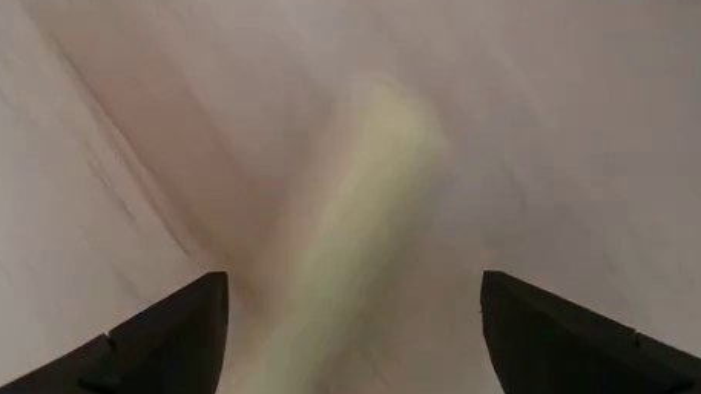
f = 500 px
Input: How much distance lies between the surface at [255, 341] and the surface at [534, 71], point to point? Use cm. Just the number.
Output: 9.3
Input: does the handle at [336, 269] sit further than 8 centimetres away from the lens
True or false?
Output: true
Input: Calculate the distance from the surface at [217, 270] to the handle at [336, 269]. Use cm. Just the number.
Output: 3.0
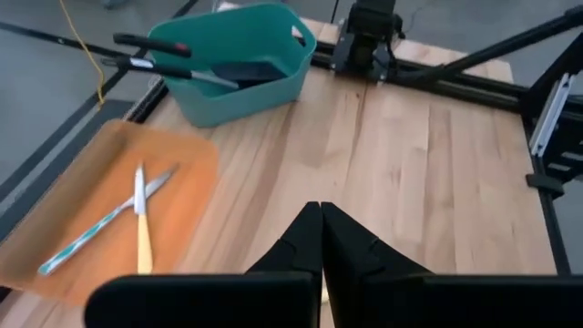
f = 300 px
Input: How much distance lies between the surface at [391, 90] and the teal-handled utensil at [86, 238], point to point? Use cm. Just the number.
Output: 62.0
Input: does the teal-handled utensil at [86, 238] sit further than 90 centimetres away from the lens
True or false?
Output: false
Input: Calculate the distance from the surface at [358, 123] to the surface at [390, 113]. Use cm. Just the number.
Output: 7.7
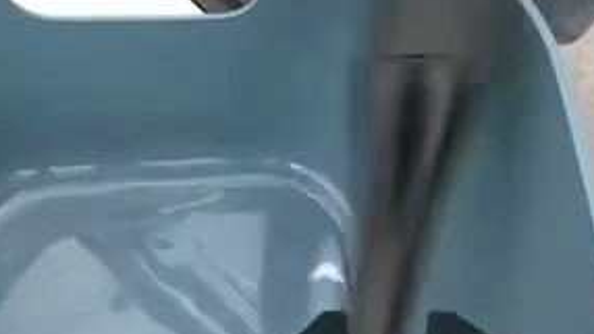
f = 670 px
Input: How much distance lies between the surface at [343, 57] and the slim grey handle at [433, 40], point to point? Use cm. Just the number.
Output: 5.7
Input: does the slim grey handle at [433, 40] sit further than 7 centimetres away from the lens
True or false?
Output: true
Input: Calculate the distance from the surface at [468, 92] to the surface at [509, 254]. Use cm. Just the number.
Output: 4.3
